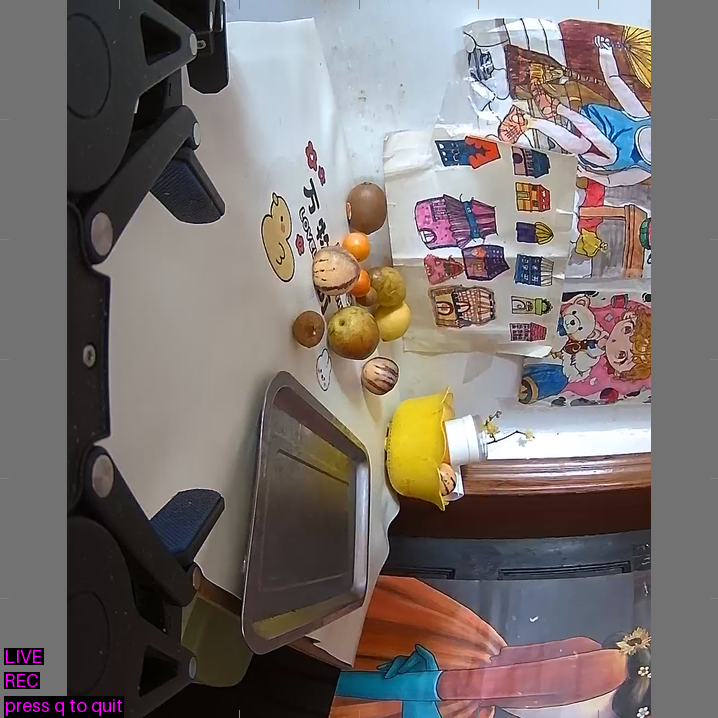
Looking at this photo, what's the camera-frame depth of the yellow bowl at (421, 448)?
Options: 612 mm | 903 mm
612 mm
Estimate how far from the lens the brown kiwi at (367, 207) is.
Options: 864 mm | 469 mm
469 mm
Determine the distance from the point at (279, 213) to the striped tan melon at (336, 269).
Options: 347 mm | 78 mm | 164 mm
78 mm
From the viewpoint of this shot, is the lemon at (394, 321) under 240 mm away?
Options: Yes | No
No
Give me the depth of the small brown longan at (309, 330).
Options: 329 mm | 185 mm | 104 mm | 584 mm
329 mm
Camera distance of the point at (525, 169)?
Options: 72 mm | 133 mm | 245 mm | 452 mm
452 mm
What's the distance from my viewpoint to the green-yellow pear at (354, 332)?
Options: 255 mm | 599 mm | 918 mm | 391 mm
391 mm
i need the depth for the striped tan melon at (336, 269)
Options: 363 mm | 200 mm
363 mm
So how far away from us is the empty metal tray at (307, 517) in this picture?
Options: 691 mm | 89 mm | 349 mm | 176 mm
349 mm
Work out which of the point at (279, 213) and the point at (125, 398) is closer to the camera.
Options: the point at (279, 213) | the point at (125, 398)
the point at (125, 398)
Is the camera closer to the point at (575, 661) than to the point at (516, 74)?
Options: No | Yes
No
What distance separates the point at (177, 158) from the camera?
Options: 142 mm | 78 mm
78 mm
